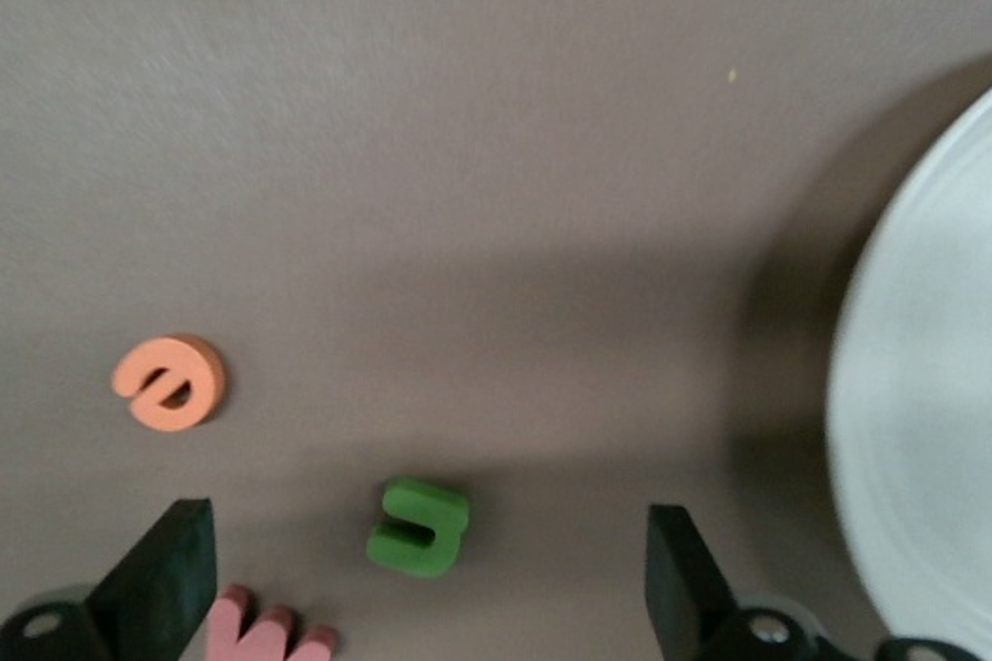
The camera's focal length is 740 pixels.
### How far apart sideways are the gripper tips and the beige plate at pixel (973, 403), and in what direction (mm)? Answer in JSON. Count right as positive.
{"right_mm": 143}

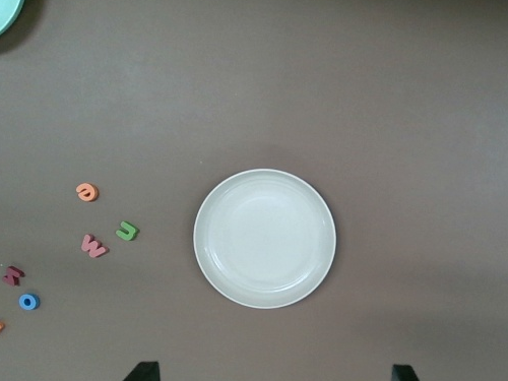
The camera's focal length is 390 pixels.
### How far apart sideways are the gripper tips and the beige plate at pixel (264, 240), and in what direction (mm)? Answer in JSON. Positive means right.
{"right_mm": -44}

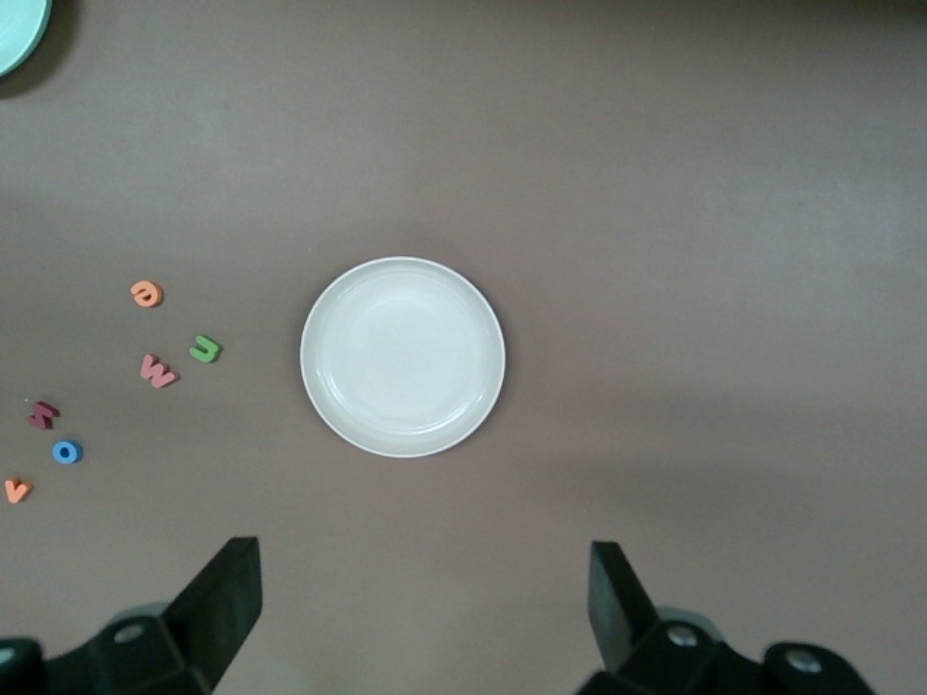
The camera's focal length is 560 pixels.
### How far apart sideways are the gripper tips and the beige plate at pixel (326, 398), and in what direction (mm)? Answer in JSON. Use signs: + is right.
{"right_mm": -127}

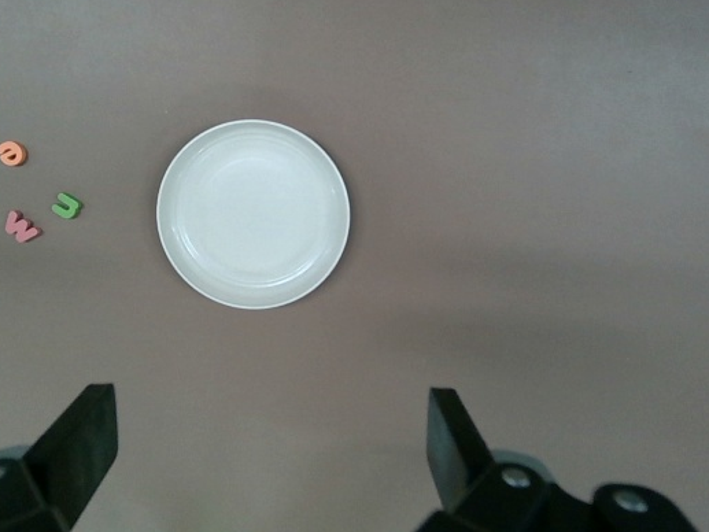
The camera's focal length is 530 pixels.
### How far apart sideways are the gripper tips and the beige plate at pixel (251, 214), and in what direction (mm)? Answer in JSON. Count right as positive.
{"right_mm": -50}

